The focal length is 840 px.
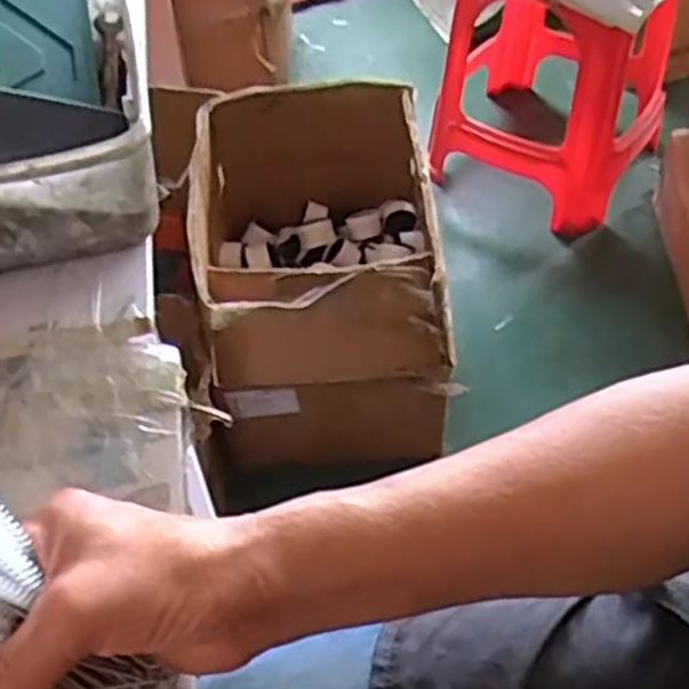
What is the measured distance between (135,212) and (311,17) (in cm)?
175.5

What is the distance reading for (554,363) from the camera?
1406mm

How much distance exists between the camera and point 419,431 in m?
1.192

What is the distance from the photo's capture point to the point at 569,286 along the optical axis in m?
1.481

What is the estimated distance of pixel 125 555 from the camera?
0.307 meters

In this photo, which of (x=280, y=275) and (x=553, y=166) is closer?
(x=280, y=275)

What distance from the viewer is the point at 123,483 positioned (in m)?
0.427

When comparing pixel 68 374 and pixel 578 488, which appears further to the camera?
pixel 68 374

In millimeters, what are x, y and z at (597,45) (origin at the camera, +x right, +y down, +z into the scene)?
(382, -451, 1287)

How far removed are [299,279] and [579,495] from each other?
2.318ft

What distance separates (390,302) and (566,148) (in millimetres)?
607

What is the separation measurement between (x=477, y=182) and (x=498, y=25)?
0.394 m

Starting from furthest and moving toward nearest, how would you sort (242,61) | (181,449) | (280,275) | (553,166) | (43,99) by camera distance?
1. (242,61)
2. (553,166)
3. (280,275)
4. (43,99)
5. (181,449)

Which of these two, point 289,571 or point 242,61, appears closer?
point 289,571

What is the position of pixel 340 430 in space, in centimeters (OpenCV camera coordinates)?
(-0.6, 12.0, 115.7)

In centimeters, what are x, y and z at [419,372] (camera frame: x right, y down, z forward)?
(9.9, 3.7, 111.2)

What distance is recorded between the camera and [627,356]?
141.8 cm

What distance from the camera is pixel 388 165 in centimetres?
137.3

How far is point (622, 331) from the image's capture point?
143.4cm

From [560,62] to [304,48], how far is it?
2.111 feet

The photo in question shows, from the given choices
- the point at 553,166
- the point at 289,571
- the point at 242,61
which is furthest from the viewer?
the point at 242,61

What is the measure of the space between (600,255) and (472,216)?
0.814ft

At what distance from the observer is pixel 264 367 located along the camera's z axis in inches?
43.29
